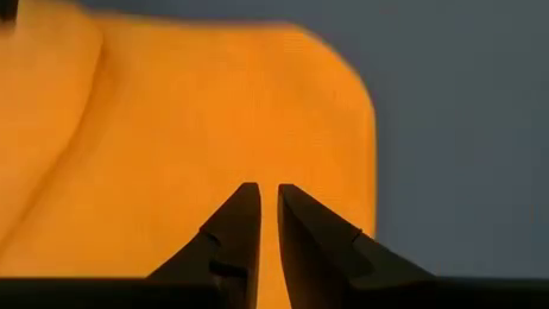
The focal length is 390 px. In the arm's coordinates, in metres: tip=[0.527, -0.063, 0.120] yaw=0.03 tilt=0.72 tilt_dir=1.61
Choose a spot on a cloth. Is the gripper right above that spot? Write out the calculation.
Cloth: at (114, 114)
Spot straight below the gripper: (248, 242)
Offset right in the image ≈ -0.080 m
Offset up in the image ≈ 0.073 m
Image right, in the arm's axes = (cos(yaw), sin(yaw)) = (cos(0.03), sin(0.03)) = (1.000, 0.030)
Image up, in the arm's axes = (-sin(yaw), cos(yaw)) = (-0.030, 1.000)
Move = offset right · image right + offset up · image up = -0.080 · (1.000, 0.030) + 0.073 · (-0.030, 1.000) = (-0.082, 0.071) m
New position = tip + move = (0.527, -0.063) + (-0.082, 0.071) = (0.445, 0.008) m
Length of the move = √((-0.082)² + 0.071²) = 0.108 m
Lined up (within 0.02 m)? 0.108 ≥ 0.02, so no
